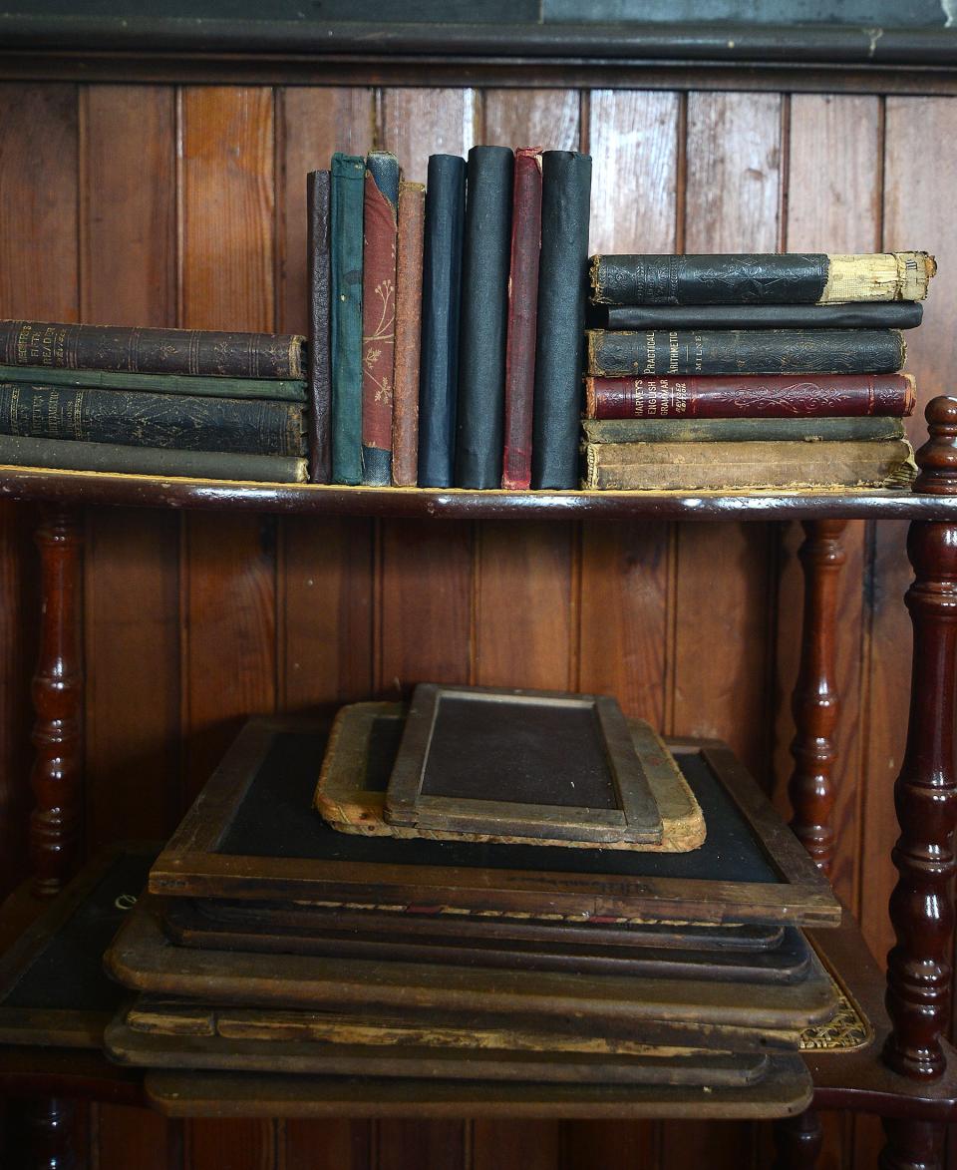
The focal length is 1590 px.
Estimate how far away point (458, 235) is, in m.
0.914
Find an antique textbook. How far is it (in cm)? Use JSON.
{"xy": [761, 277], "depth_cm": 89.0}
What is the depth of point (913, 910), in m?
0.922
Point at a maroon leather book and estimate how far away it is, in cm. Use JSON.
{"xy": [523, 317], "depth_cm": 91.5}
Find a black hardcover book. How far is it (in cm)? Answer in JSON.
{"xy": [483, 317], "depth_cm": 91.2}
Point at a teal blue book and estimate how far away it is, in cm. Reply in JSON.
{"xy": [348, 318], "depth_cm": 91.0}
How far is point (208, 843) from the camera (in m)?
0.897
